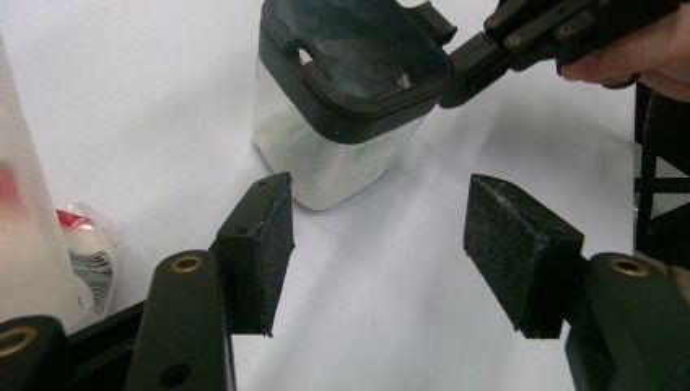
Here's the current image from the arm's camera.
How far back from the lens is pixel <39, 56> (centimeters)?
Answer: ~20.8 cm
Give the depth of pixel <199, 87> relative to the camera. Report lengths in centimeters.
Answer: ~22.7 cm
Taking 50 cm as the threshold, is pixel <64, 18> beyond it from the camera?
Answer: no
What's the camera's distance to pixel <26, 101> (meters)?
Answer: ~0.192 m
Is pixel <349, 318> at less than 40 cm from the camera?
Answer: yes
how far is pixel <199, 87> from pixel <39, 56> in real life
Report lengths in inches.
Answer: ~3.5 in
